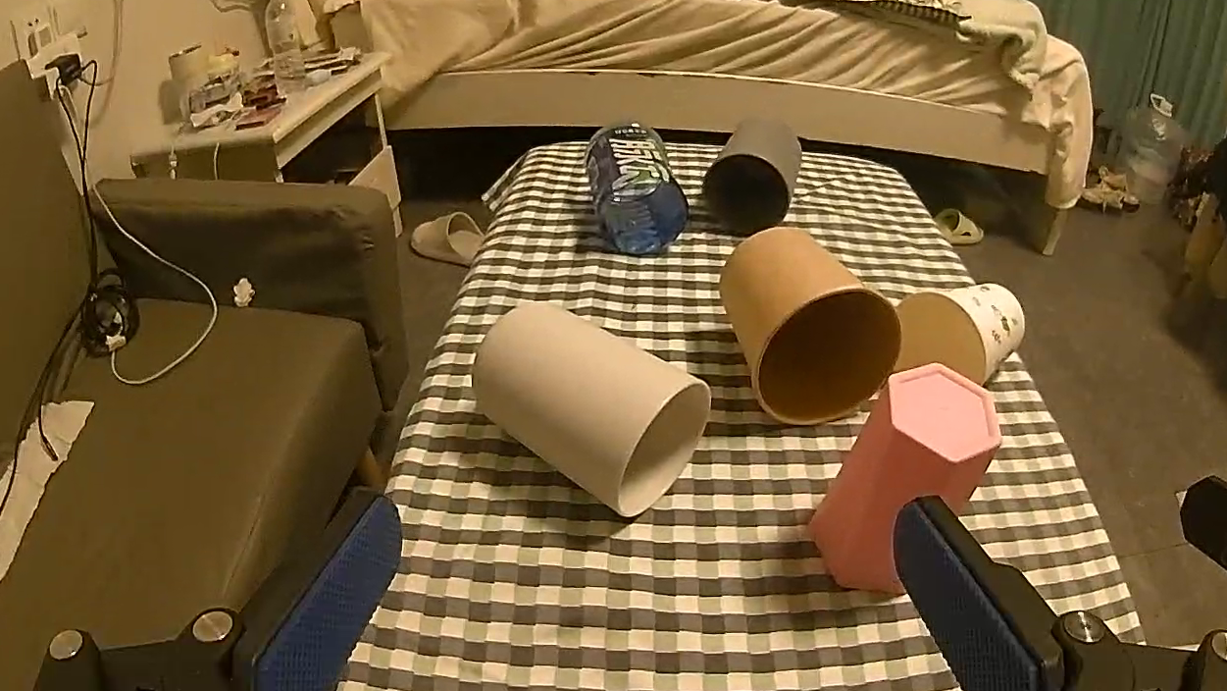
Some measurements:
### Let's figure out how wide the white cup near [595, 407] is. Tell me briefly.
Looks like 65 mm.

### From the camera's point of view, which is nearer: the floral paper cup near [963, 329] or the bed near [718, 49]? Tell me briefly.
The floral paper cup is closer to the camera.

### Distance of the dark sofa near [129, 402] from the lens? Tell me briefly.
Around 542 mm.

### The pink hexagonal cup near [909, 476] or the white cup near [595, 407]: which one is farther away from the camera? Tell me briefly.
The white cup lies farther out.

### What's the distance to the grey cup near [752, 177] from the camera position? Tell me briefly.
Around 455 mm.

